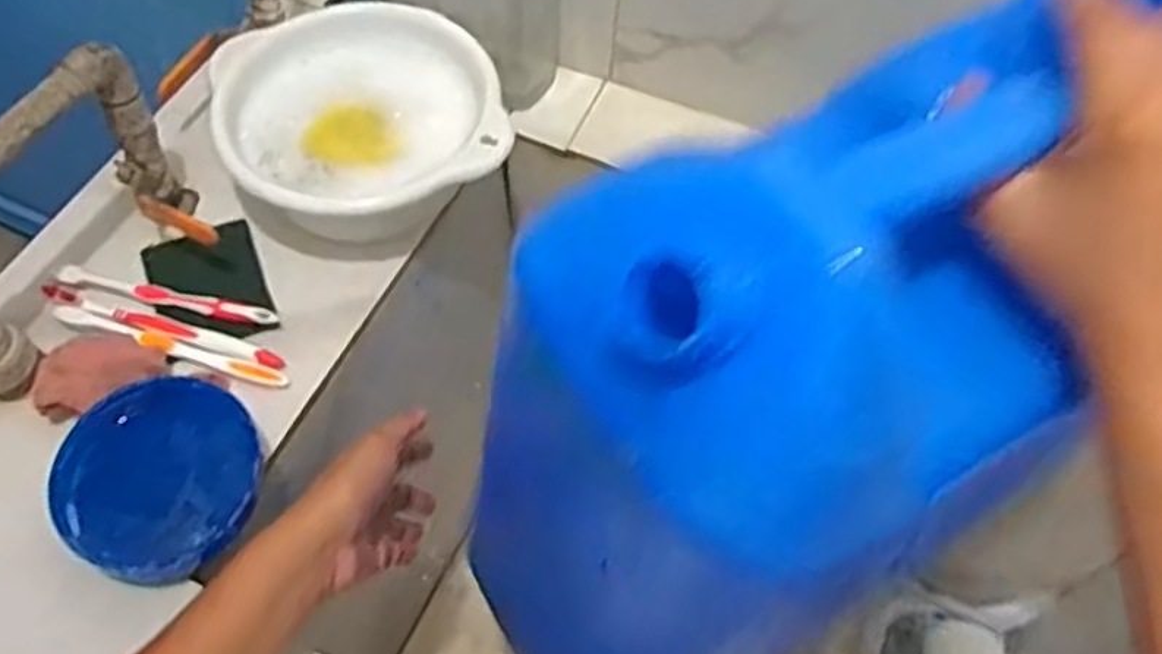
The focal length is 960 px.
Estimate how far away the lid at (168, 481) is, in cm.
58.8
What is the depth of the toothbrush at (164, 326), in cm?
67.2
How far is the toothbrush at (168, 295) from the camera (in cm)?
68.5
